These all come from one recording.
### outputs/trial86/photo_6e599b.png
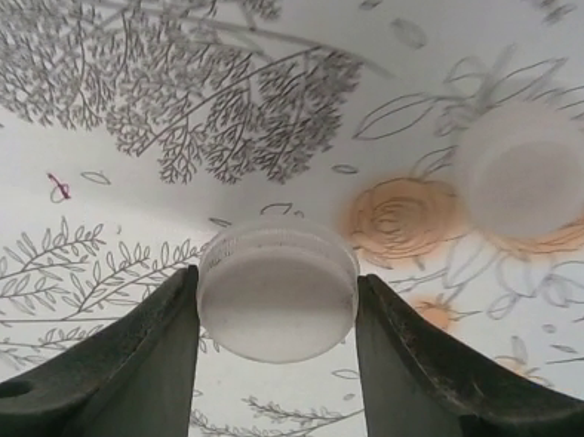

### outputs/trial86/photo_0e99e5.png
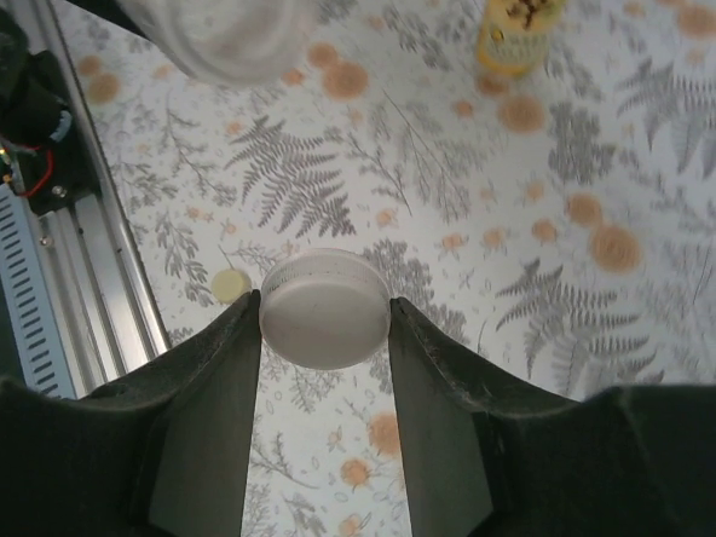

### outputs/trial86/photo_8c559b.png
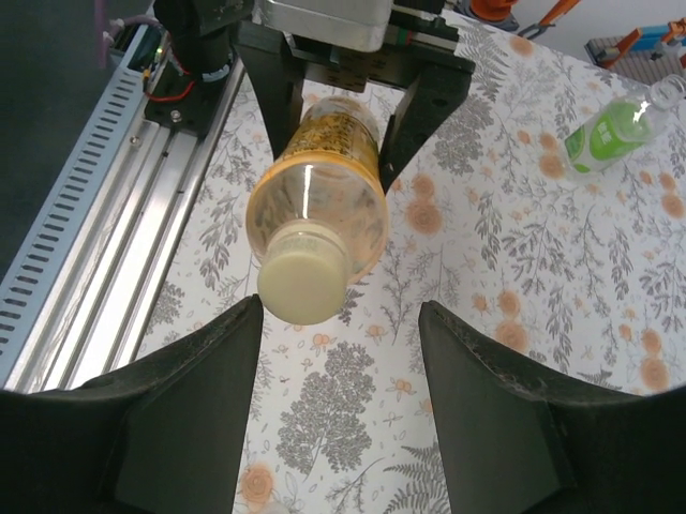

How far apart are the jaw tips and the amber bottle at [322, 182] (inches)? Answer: The gap from the gripper tips to the amber bottle at [322, 182] is around 2.0 inches.
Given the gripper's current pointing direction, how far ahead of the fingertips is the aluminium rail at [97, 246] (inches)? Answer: Looking down the gripper's axis, the fingertips are behind the aluminium rail at [97, 246] by 7.4 inches.
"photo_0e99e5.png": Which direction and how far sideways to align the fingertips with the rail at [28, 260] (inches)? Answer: I need to move sideways to line up with the rail at [28, 260], and the move is 11.6 inches left.
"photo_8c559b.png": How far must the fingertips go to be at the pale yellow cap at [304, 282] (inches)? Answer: The distance from the fingertips to the pale yellow cap at [304, 282] is 0.8 inches.
